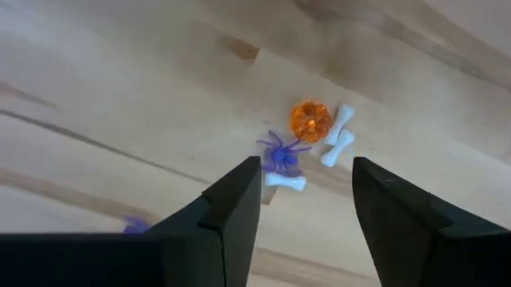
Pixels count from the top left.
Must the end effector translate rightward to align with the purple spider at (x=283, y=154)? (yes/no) no
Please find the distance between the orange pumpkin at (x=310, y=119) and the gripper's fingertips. 6.3 cm
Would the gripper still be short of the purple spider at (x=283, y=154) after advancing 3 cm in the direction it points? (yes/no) yes
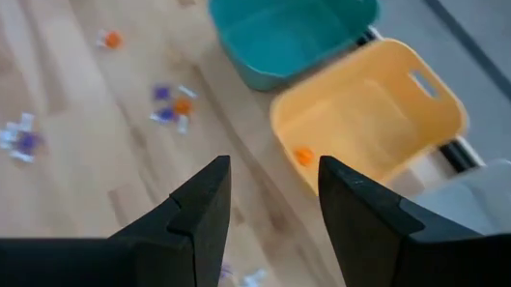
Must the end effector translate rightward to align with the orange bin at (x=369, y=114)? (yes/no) yes
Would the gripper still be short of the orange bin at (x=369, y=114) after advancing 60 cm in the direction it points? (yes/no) no
